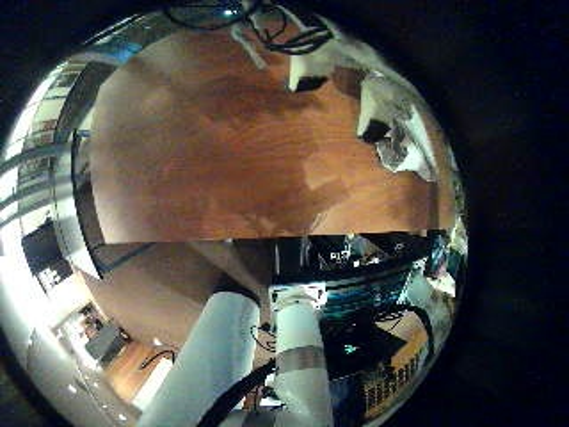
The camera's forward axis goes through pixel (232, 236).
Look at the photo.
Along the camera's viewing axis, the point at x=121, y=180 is 22.8 centimetres out.
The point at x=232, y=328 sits 77.0 centimetres from the camera.
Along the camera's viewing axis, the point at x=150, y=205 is 22.9 centimetres out.
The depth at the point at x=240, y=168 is 17.1 centimetres.
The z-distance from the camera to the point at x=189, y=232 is 22.6 centimetres.
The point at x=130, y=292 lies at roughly 185.3 centimetres from the camera.
